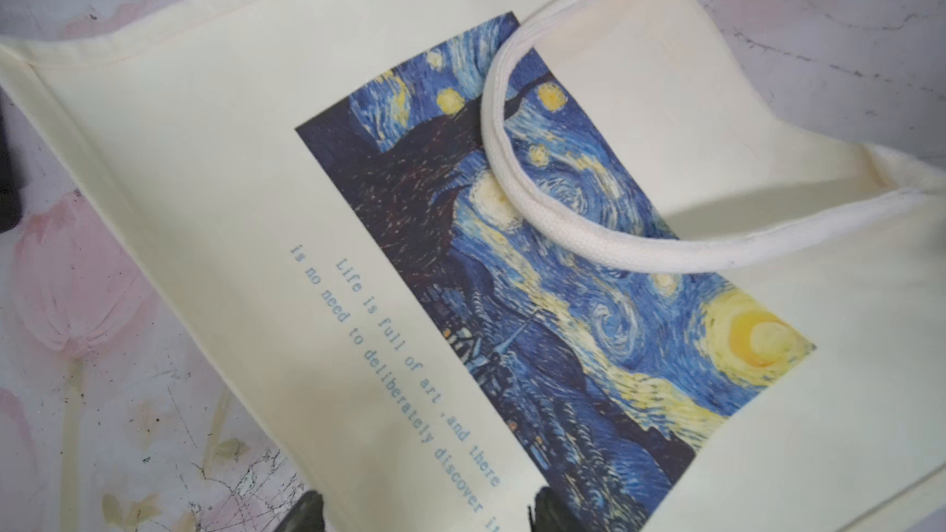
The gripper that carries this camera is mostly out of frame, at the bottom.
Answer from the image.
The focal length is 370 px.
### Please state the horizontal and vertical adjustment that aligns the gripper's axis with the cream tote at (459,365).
The in-plane displacement from the gripper axis to the cream tote at (459,365) amounts to 1.6 cm right and 2.5 cm down.

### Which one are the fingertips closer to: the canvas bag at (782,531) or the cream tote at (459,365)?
That would be the cream tote.

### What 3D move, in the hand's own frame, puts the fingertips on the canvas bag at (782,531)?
Shift 17.8 cm right, 9.2 cm down and 5.4 cm forward.

